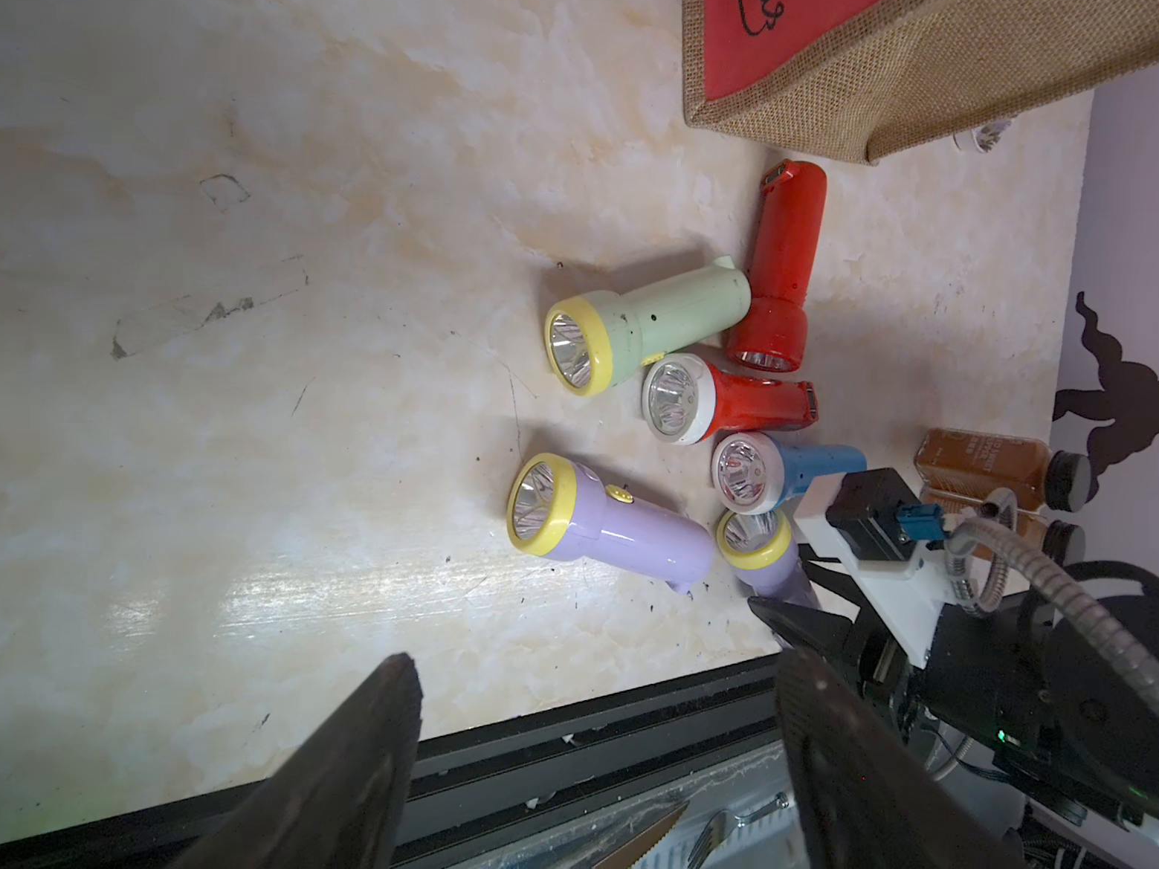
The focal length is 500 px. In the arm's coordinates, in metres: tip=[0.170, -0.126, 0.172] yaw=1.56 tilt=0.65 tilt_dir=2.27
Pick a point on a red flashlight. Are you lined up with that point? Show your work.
Red flashlight: pixel (699, 399)
Spot straight below the gripper: (422, 502)
Error right in the image: about 0.129 m
Error up in the image: about 0.043 m
Image right, in the arm's axes = (cos(yaw), sin(yaw)) = (cos(1.56), sin(1.56)) = (0.011, 1.000)
Image up, in the arm's axes = (-sin(yaw), cos(yaw)) = (-1.000, 0.011)
Move = error right * image right + error up * image up = 0.129 * (0.011, 1.000) + 0.043 * (-1.000, 0.011) = (-0.042, 0.129) m
Target = tip + move = (0.170, -0.126) + (-0.042, 0.129) = (0.128, 0.003) m
Length of the move = sqrt((-0.042)^2 + 0.129^2) = 0.136 m
Lined up (within 0.02 m)? 0.136 >= 0.02, so no
